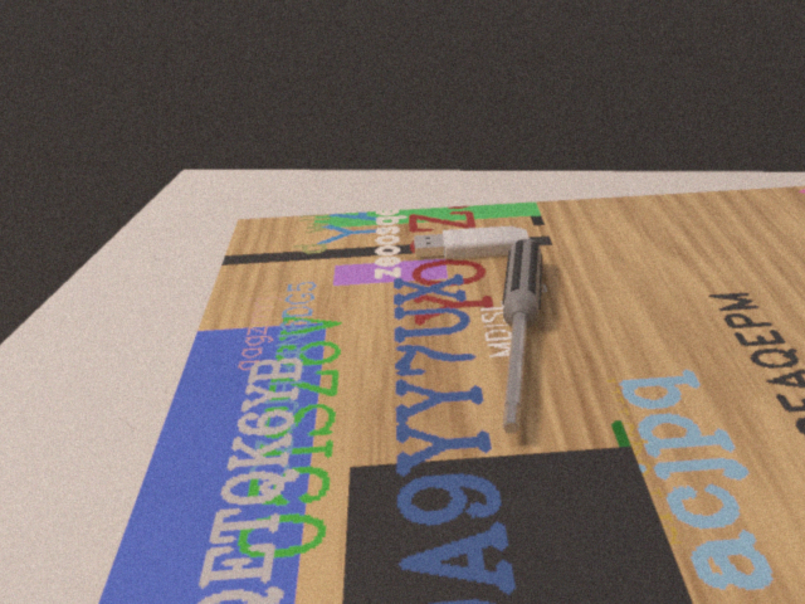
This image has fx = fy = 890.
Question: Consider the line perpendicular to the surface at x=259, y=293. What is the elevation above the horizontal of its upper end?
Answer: Roughly 90 deg.

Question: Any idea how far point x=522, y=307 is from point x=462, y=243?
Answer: Roughly 6 centimeters.

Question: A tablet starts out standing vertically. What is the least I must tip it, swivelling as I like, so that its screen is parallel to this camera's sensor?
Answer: Roughly 29 deg.

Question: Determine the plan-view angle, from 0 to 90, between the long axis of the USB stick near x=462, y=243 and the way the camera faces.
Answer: Roughly 89 deg.

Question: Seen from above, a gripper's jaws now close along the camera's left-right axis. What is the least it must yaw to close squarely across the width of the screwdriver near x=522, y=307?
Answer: Roughly 11 deg.

